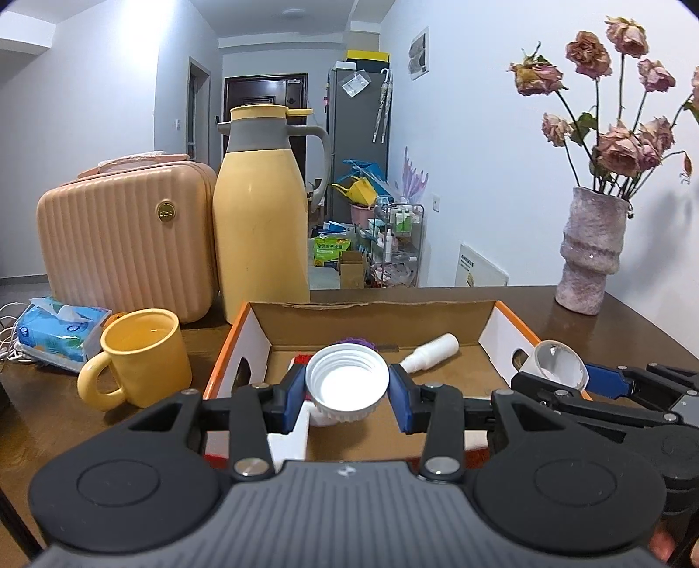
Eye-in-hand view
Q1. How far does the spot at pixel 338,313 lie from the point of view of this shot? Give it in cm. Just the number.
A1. 40

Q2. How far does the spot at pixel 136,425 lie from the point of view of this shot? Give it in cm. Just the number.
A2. 7

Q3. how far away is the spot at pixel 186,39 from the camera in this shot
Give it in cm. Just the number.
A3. 217

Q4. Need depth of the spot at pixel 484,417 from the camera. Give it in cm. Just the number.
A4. 9

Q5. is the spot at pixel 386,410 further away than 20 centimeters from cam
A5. yes

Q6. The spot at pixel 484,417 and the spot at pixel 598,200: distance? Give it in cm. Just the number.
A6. 56

